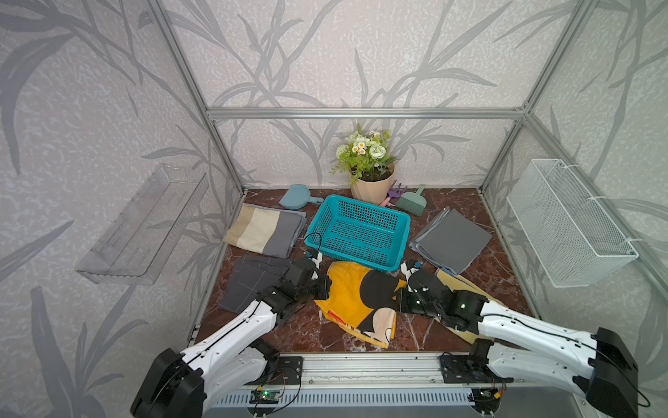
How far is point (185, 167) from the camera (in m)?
0.890
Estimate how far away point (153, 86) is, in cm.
73.9
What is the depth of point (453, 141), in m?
1.093
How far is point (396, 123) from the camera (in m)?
1.026
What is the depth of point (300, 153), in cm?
113.2
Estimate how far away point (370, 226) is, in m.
1.076
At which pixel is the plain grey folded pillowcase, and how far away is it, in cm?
(449, 233), 108.6 cm
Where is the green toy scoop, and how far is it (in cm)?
(413, 202), 117.1 cm
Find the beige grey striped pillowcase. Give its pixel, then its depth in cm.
(266, 230), 106.3 cm
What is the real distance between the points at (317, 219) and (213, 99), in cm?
58.2
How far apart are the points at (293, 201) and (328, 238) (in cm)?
27.1
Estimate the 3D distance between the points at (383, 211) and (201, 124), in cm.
76.8
